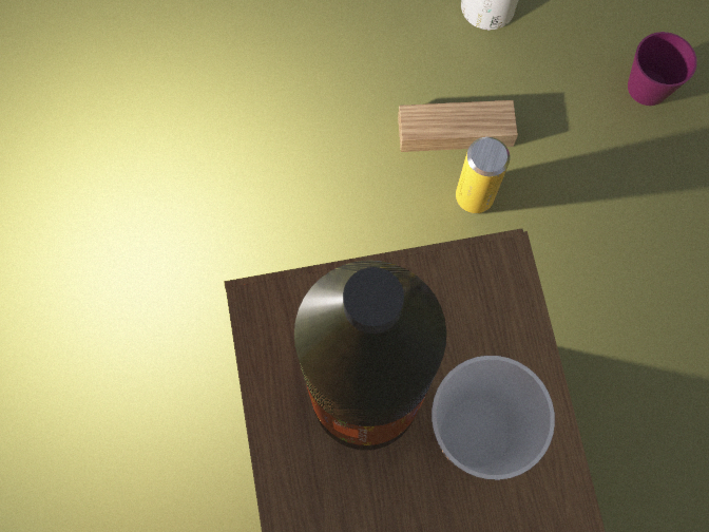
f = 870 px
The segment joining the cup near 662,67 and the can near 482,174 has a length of 37 centimeters.
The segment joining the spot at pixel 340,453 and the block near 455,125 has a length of 60 centimeters.
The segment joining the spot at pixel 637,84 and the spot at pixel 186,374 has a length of 72 centimeters.
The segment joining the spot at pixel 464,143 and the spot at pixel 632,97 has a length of 26 centimeters.
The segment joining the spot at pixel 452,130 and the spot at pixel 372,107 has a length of 12 centimeters.
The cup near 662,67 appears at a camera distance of 122 centimeters.
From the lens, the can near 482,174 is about 105 centimeters away.
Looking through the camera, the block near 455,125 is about 117 centimeters away.
